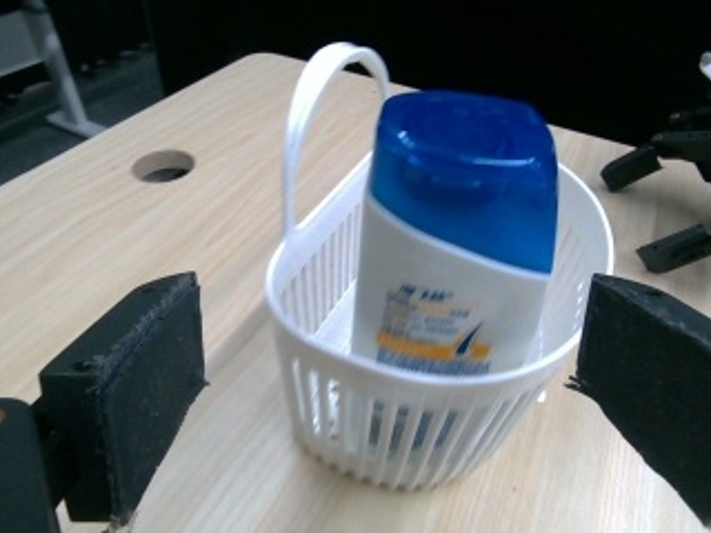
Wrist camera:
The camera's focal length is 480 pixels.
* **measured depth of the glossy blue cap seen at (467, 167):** 107 millimeters
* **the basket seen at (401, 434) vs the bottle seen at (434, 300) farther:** The basket
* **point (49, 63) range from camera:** 1437 millimeters
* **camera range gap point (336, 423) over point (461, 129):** 67 millimeters
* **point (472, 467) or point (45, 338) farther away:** Point (45, 338)
